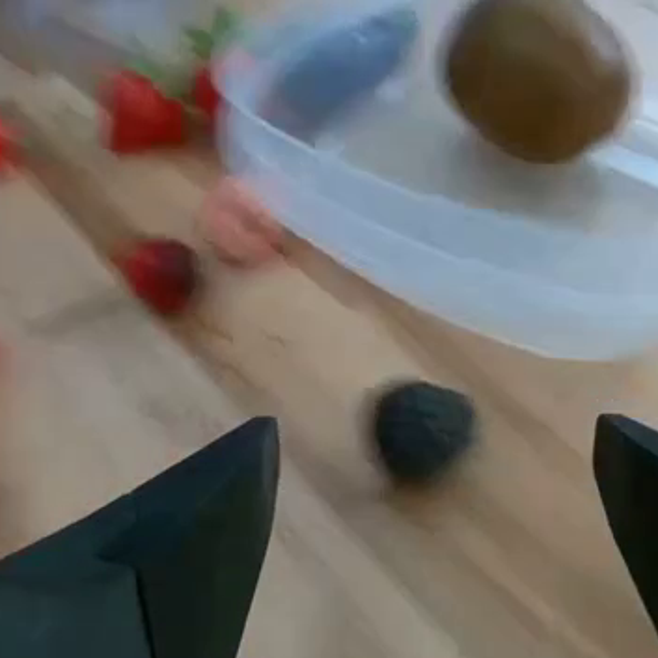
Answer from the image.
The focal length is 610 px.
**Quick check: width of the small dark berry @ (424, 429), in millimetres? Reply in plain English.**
Edge to edge, the small dark berry @ (424, 429) spans 26 millimetres.

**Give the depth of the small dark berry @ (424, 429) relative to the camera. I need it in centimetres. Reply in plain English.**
The distance between the lens and the small dark berry @ (424, 429) is 13.8 centimetres.

